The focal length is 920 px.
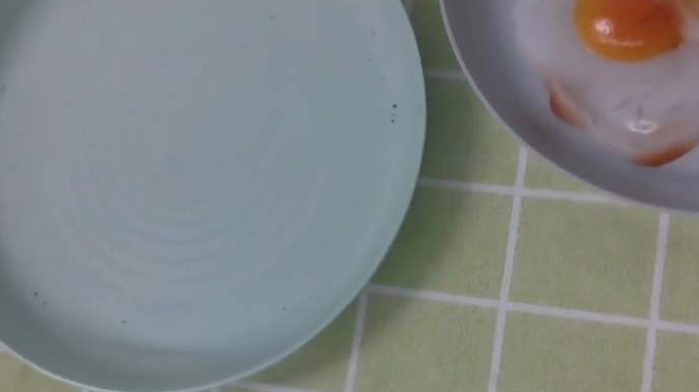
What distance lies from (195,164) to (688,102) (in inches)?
6.76

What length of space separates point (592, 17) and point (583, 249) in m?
0.077

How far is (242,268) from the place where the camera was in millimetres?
327

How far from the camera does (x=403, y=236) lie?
1.045 feet

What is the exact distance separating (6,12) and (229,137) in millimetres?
102

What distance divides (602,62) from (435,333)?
0.105 meters

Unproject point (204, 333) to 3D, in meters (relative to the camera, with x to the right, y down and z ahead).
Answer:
(-0.051, 0.048, 0.325)

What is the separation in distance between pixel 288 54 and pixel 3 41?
0.113 meters

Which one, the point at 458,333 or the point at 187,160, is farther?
the point at 187,160

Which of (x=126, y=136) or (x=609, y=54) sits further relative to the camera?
(x=126, y=136)

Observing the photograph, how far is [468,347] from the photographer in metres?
0.303

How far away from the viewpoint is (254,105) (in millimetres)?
343

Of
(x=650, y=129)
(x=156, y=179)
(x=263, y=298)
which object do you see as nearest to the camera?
(x=650, y=129)

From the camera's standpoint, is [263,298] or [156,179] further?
[156,179]

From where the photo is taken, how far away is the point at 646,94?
30.2 centimetres

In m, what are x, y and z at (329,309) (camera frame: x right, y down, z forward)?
(-0.007, 0.038, 0.305)

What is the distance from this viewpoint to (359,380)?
12.18 inches

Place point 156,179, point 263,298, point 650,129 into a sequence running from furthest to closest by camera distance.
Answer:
point 156,179 > point 263,298 > point 650,129

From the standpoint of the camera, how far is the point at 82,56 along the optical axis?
365 mm

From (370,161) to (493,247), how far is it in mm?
53

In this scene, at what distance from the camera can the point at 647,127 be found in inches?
11.78

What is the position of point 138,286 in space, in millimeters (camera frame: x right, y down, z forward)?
(-76, 33, 336)

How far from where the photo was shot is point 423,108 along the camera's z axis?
0.307 meters
